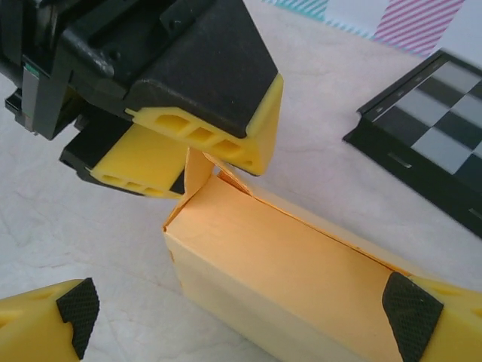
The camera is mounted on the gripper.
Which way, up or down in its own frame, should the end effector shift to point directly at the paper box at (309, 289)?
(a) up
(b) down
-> b
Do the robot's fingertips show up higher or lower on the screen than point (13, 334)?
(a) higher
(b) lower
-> a
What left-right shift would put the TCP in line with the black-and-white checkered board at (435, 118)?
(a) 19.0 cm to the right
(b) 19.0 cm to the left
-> a
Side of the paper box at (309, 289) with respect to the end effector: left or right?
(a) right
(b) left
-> a
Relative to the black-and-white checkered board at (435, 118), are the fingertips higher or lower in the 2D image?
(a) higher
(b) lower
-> b
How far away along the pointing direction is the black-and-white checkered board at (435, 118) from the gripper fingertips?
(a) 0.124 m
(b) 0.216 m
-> b
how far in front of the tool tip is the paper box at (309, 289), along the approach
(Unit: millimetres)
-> 25 mm
